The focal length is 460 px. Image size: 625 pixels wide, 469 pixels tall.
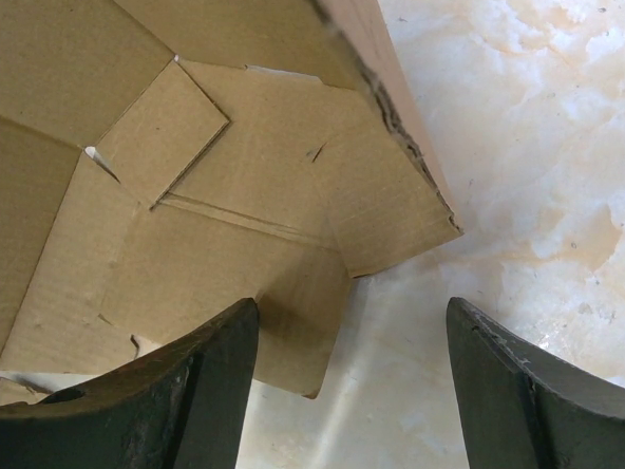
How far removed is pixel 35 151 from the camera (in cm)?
16.5

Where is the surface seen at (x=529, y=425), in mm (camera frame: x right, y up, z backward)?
(38, -33, -75)

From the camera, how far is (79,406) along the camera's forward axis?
0.070 m

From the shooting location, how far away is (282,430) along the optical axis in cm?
16.0

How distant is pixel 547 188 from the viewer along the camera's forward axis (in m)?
0.142

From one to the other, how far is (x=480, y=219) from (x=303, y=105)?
73 millimetres

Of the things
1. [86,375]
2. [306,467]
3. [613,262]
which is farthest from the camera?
[86,375]

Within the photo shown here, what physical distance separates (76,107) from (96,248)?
5.1cm

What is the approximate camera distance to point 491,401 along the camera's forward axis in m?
0.097

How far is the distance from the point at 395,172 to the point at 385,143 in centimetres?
1.0

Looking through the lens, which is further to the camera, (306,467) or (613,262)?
(306,467)

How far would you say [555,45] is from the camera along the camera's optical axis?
0.474 ft

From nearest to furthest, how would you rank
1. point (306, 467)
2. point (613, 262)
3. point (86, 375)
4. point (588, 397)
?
1. point (588, 397)
2. point (613, 262)
3. point (306, 467)
4. point (86, 375)

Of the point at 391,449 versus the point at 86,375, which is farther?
the point at 86,375

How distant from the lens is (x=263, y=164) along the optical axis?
164mm

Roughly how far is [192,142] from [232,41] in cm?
3.9

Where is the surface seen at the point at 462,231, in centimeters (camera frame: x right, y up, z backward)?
(5.0, 0.1, -14.8)

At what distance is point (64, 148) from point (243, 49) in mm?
75

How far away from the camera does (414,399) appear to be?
0.149 meters

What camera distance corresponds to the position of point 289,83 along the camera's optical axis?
0.164 meters

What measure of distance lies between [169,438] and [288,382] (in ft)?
0.263

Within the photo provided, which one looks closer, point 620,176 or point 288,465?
point 620,176

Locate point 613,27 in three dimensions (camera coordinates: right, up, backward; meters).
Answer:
(0.099, 0.068, -0.140)
